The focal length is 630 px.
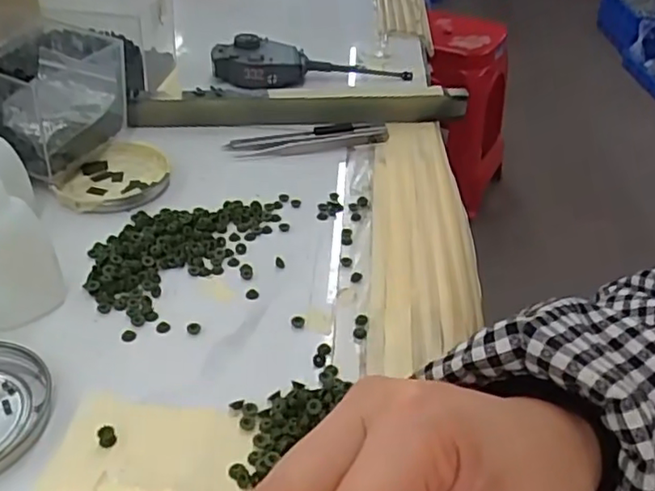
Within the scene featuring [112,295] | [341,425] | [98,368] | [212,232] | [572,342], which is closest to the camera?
[341,425]

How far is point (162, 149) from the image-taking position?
18.92 inches

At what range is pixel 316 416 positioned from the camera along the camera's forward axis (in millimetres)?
290

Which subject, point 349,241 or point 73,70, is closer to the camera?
point 349,241

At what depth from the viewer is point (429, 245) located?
0.397 meters

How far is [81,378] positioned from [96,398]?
0.016m

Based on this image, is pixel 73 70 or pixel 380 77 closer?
pixel 73 70

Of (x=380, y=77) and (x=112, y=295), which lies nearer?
(x=112, y=295)

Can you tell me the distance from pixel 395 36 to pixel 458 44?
3.323ft

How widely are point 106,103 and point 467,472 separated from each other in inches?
15.52

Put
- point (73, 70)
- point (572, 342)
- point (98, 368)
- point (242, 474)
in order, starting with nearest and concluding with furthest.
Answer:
point (572, 342), point (242, 474), point (98, 368), point (73, 70)

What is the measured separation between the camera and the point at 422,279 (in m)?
0.368

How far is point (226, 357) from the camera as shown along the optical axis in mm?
325

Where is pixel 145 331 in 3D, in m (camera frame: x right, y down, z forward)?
(-0.096, 0.046, 0.334)

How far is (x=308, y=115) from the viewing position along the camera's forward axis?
0.526 m

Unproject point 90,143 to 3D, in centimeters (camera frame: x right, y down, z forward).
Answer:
(-18.3, -7.9, 49.0)

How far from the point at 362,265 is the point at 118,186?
0.184 m

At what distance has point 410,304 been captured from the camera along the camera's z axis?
13.87 inches

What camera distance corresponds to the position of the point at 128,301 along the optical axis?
0.348m

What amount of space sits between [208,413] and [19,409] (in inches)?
3.40

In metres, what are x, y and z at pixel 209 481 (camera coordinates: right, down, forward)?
(-0.050, 0.100, 0.268)

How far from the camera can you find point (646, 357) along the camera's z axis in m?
0.252

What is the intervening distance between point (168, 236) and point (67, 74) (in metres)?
0.170
